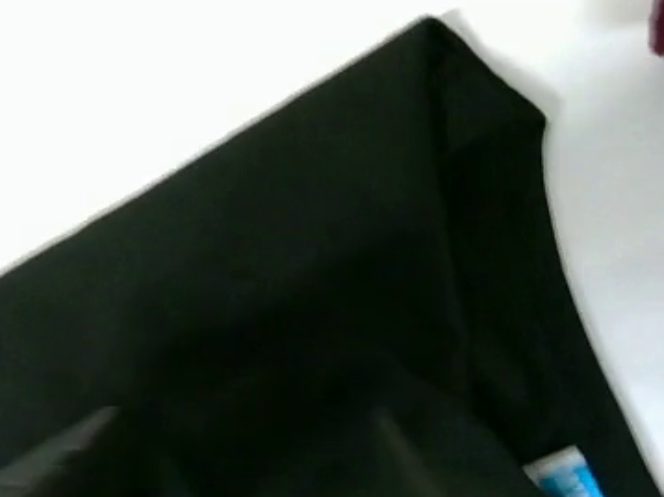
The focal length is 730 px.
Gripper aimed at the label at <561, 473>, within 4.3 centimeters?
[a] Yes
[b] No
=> [b]
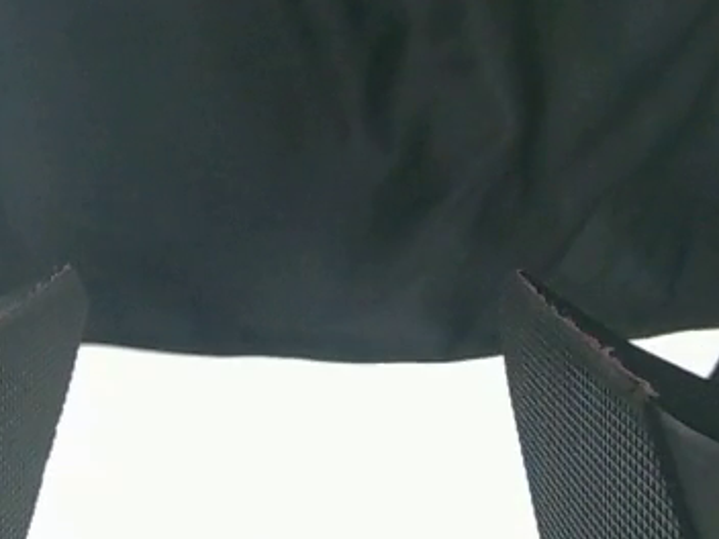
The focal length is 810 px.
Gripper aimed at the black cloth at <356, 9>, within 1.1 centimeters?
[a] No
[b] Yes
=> [a]
